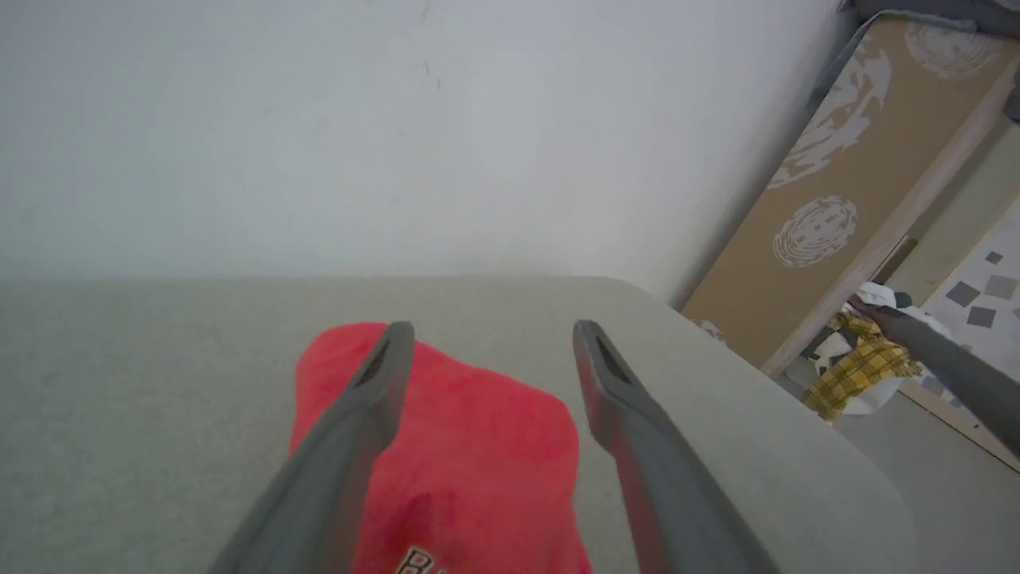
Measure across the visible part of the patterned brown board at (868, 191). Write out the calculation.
Actual size ≈ 27.0 cm
Edge pixels: (794, 145), (914, 221)
Apparent size = √((914 − 794)² + (221 − 145)²) = 142 px
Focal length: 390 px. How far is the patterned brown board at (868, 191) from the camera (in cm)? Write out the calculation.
Distance = focal length × actual size ÷ apparent size = 390 × 27.0 ÷ 142 = 74.2 cm
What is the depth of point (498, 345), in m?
0.35
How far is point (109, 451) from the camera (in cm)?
17.5
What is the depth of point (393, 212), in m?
0.55
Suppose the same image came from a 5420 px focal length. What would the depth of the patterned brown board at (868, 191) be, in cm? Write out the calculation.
Distance = focal length × actual size ÷ apparent size = 5420 × 27.0 ÷ 142 = 1030.6 cm
